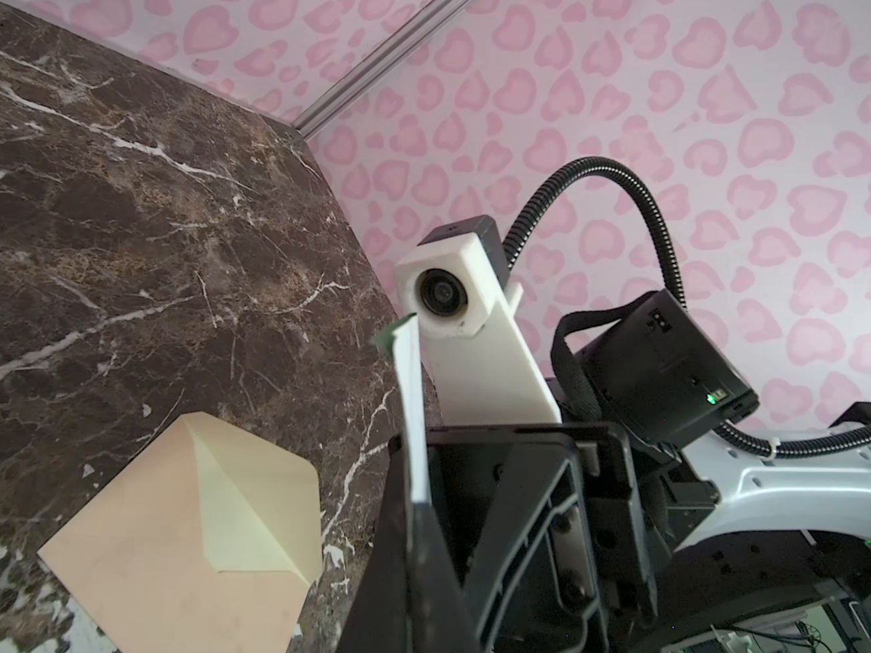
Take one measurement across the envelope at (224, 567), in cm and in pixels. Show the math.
Real size ≈ 15.9 cm
Opposite edges: (127, 465), (290, 637)
Size in the image = √((290 - 127)² + (637 - 465)²) = 237 px
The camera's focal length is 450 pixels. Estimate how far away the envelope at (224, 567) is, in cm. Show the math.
Depth = focal length · real size / size in the image = 450 · 15.9 / 237 = 30.2 cm
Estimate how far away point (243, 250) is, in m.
0.493
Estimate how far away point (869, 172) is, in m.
0.644
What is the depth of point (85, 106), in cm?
40.0
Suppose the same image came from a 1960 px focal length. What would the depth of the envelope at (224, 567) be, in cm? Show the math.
Depth = focal length · real size / size in the image = 1960 · 15.9 / 237 = 131.5 cm
